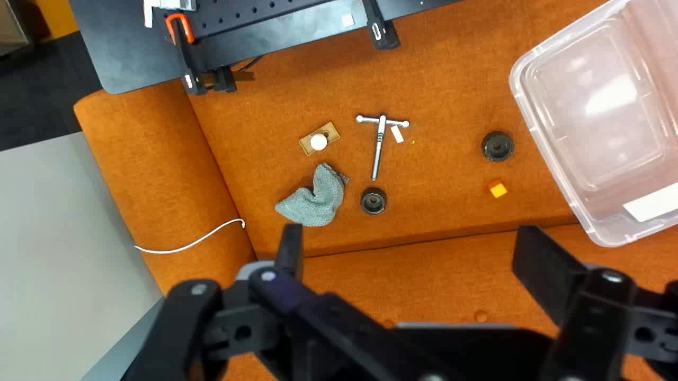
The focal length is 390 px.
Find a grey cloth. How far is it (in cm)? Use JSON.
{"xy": [315, 198], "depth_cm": 89.1}
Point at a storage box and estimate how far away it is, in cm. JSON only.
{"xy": [551, 158], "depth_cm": 69.6}
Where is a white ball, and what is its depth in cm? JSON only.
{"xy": [319, 141], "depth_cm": 85.1}
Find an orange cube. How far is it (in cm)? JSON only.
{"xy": [498, 189], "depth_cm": 83.6}
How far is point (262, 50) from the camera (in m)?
0.538
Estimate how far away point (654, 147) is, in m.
0.778
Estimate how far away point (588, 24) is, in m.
0.593
